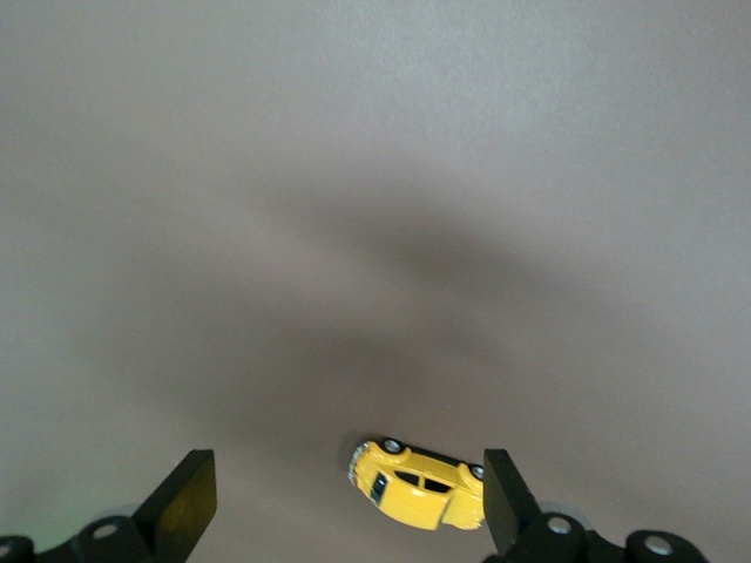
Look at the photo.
In the plane normal to the approach direction, the tool must move to align with the yellow beetle car at (420,487) by 1.5 inches to the right and 3.6 inches down.
Along the tool axis, the yellow beetle car at (420,487) sits beyond the tool tip by 5.8 inches.
